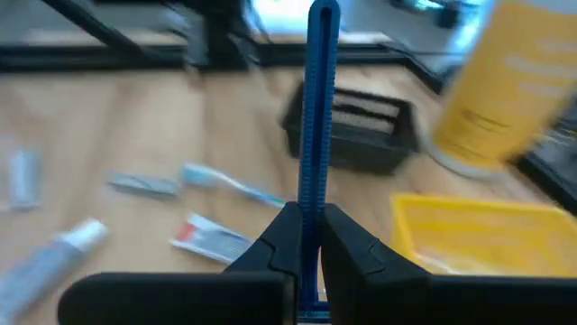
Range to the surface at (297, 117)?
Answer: 37.3 centimetres.
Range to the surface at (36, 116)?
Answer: 38.0 centimetres.
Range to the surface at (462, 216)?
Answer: 25.9 centimetres.
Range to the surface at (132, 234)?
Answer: 26.5 centimetres.
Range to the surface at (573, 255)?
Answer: 23.3 centimetres.
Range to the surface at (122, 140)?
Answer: 35.9 centimetres.
